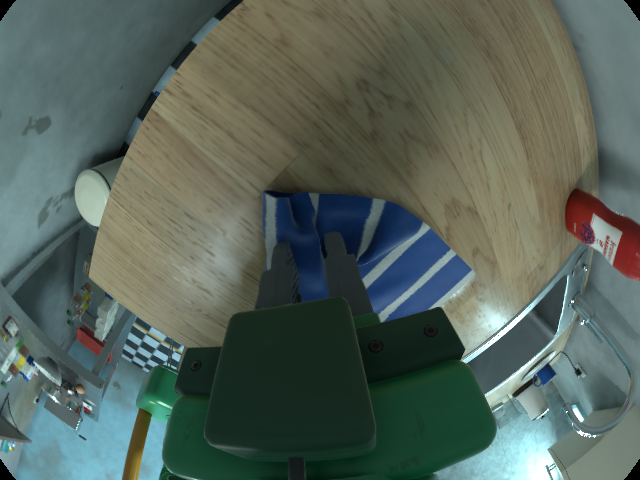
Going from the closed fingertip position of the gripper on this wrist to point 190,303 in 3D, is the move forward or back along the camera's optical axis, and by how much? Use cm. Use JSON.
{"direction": "forward", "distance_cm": 4.1}

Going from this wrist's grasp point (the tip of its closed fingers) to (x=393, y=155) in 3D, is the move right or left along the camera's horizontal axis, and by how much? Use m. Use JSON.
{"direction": "right", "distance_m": 0.058}

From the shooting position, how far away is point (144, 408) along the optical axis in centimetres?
46.9

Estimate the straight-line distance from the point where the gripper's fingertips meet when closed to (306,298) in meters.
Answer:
0.045

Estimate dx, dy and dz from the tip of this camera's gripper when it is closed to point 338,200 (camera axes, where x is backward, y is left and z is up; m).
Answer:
(-0.001, -0.019, 0.037)

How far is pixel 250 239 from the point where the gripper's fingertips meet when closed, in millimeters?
50

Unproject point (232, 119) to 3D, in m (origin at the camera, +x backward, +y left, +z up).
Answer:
(-0.130, 0.056, 0.078)

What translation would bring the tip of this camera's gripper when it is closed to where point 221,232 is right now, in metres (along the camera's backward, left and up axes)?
(-0.009, 0.069, 0.016)

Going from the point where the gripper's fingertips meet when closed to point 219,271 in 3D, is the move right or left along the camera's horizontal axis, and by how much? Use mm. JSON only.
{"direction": "left", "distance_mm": 79}

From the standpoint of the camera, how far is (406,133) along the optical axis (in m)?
0.145

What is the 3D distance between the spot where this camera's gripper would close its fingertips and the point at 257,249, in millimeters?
47

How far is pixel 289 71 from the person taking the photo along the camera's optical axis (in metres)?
0.119

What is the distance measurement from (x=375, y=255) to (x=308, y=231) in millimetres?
54

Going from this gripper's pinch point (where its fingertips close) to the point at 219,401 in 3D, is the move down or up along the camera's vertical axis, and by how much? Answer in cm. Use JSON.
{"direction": "down", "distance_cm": 2.1}

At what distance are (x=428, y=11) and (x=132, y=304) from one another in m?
0.385

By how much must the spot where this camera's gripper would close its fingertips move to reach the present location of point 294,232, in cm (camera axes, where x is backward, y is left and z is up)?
(0.9, 1.0, 1.5)

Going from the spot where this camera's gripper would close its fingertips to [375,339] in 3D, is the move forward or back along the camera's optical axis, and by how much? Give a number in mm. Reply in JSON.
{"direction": "back", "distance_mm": 93}

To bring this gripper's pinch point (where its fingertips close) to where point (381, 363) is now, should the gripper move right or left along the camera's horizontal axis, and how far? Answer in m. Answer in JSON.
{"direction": "right", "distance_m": 0.024}

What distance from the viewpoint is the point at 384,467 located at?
0.106 feet

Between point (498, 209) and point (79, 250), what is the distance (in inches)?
69.18
